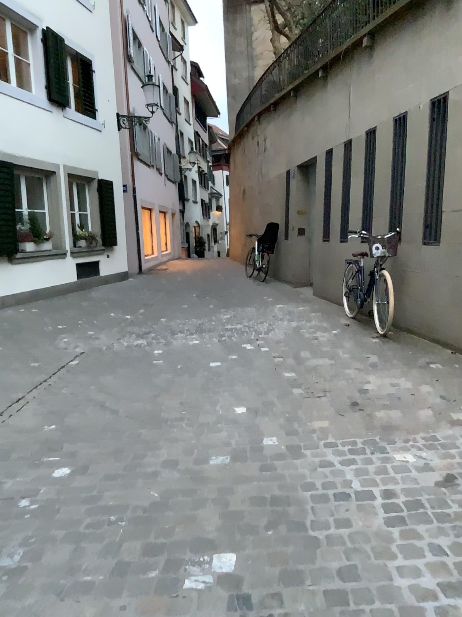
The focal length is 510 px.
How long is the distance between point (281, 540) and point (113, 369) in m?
2.97

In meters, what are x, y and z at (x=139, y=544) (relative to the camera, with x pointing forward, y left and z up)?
(2.09, 0.37, -0.99)

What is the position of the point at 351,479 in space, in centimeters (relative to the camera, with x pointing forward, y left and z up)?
(246, -58, -85)

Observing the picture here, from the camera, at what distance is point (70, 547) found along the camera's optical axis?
211 cm

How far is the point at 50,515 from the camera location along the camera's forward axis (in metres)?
2.36

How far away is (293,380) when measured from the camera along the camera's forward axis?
4039mm

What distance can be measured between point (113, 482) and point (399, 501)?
4.58 feet

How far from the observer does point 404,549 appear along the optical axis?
1932 millimetres

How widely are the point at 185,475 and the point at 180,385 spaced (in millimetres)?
1487

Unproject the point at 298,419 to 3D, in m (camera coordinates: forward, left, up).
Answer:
(3.27, -0.44, -0.75)

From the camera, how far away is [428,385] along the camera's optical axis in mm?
3676

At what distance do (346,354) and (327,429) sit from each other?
5.41 feet

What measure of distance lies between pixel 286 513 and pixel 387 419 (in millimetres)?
1180

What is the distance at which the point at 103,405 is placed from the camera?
3.80m

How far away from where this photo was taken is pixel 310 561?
191 centimetres

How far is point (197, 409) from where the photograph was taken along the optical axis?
3.58m

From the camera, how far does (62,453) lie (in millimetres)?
3027
